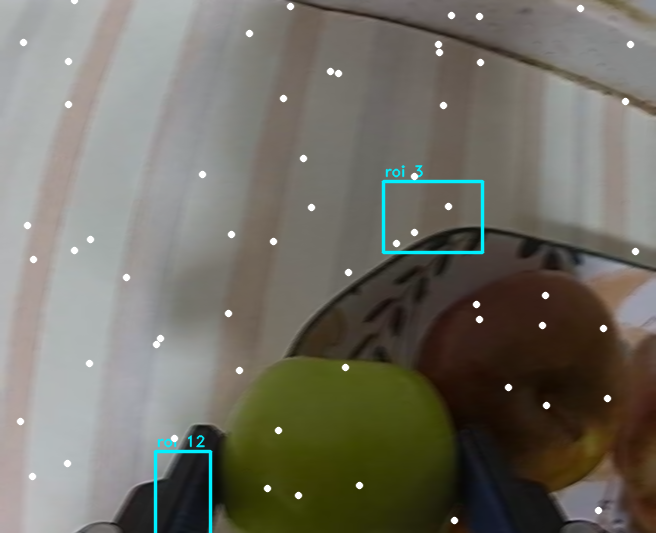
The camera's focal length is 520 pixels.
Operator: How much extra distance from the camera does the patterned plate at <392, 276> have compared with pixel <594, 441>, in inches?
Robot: about 1.5 inches
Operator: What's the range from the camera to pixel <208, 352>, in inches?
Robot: about 6.7 inches
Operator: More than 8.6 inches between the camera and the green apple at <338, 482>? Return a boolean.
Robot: false
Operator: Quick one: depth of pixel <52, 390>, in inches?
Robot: about 6.4 inches
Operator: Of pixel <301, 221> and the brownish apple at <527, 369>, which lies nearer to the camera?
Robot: the brownish apple at <527, 369>
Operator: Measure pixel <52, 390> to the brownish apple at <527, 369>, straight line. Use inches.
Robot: about 6.1 inches
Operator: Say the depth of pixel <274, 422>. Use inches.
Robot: about 3.9 inches
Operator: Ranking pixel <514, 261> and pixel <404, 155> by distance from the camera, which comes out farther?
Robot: pixel <404, 155>
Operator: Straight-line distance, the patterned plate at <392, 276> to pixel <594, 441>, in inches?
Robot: about 3.0 inches
